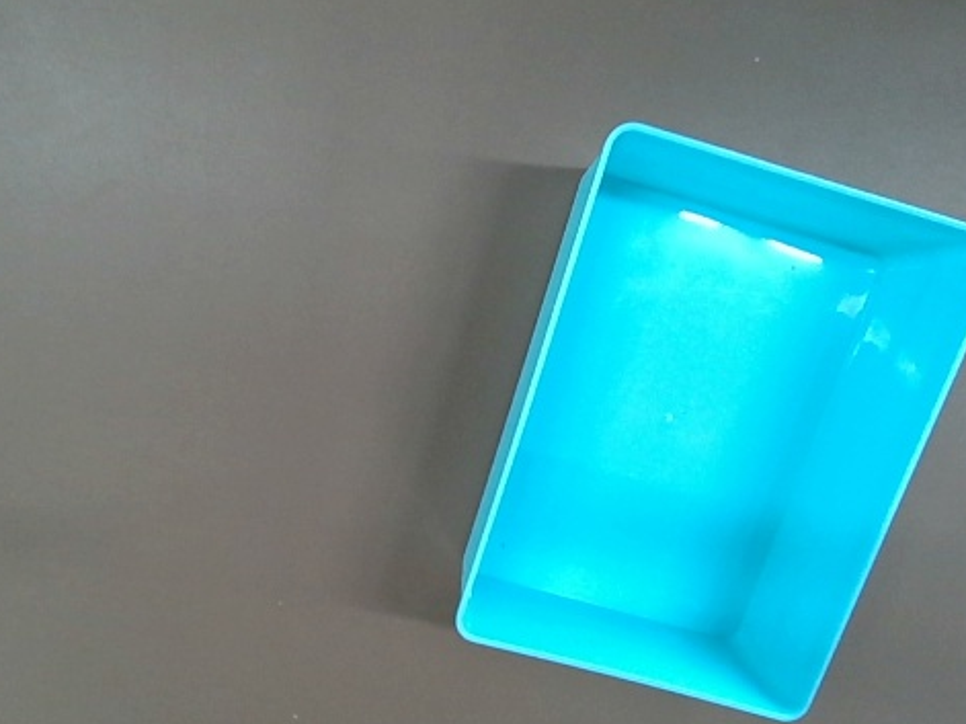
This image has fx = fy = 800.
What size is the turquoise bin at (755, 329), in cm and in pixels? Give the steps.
True size ≈ 32.1 cm
Opposite edges: (649, 684), (806, 175)
Apparent size = √((806 - 649)² + (684 - 175)²) = 533 px
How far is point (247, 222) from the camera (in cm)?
54.3
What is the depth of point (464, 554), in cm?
59.8
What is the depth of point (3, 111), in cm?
52.8
